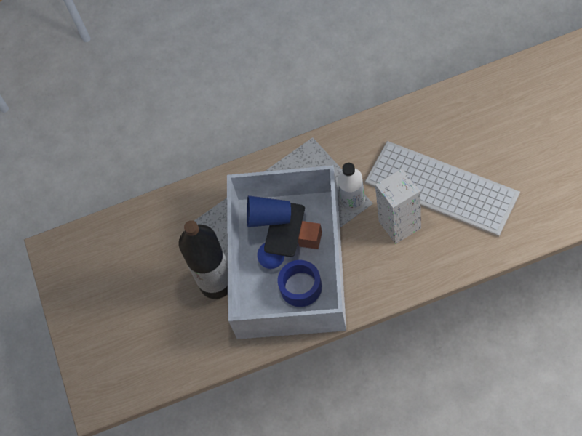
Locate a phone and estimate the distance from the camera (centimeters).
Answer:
(285, 234), 256.0 centimeters

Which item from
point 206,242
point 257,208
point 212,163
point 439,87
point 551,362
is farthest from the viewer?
point 212,163

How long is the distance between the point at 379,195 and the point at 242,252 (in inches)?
15.17

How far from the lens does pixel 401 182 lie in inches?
96.38

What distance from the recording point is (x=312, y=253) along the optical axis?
2.60 meters

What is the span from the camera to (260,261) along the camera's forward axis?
256.6 centimetres

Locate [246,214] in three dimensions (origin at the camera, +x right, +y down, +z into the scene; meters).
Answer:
(-0.112, -0.008, 2.676)

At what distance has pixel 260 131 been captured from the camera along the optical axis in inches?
138.22

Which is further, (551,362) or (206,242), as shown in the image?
(551,362)

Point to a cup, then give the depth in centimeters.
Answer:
[267, 211], 252.5 centimeters

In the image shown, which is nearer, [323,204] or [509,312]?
[323,204]

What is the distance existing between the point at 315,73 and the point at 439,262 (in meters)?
1.22

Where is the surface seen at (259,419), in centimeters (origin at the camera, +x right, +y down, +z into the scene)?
(-9.1, 58.1, 307.6)

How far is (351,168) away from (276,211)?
0.20 metres

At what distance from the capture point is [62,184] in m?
3.51

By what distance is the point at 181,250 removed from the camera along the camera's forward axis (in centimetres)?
238.8

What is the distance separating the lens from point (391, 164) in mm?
2676

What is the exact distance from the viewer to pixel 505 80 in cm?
276.6

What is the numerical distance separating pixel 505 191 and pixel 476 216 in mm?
98
